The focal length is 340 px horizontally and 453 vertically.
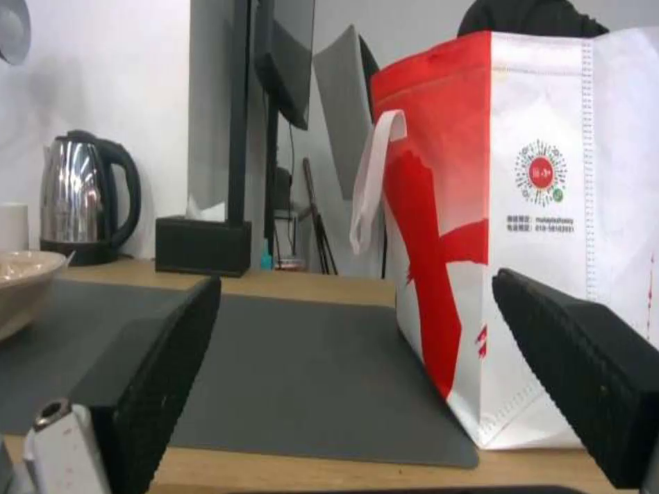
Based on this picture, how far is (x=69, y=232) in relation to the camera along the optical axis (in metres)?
0.761

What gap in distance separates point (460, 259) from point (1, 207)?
2.998ft

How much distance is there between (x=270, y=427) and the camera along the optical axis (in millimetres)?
316

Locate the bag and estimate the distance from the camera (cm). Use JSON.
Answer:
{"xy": [550, 227], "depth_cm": 29.4}

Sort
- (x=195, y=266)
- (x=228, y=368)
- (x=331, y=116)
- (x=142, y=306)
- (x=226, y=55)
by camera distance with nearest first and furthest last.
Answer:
1. (x=228, y=368)
2. (x=142, y=306)
3. (x=195, y=266)
4. (x=226, y=55)
5. (x=331, y=116)

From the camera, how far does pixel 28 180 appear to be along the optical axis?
0.898 metres

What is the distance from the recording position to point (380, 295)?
0.777 metres

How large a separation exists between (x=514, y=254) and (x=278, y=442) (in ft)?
0.790

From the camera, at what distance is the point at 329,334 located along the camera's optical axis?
534 millimetres

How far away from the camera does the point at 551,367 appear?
94mm

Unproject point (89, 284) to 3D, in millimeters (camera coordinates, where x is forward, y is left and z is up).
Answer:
(659, 468, -55)

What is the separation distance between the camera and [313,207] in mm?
3043

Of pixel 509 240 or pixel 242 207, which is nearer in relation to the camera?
pixel 509 240

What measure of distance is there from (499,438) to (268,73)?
2.651 ft

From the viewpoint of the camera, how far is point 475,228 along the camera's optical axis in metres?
0.306

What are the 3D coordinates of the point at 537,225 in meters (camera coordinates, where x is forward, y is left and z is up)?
(0.295, -0.182, 0.014)

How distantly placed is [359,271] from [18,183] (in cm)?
256.2

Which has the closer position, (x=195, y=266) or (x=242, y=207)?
(x=195, y=266)
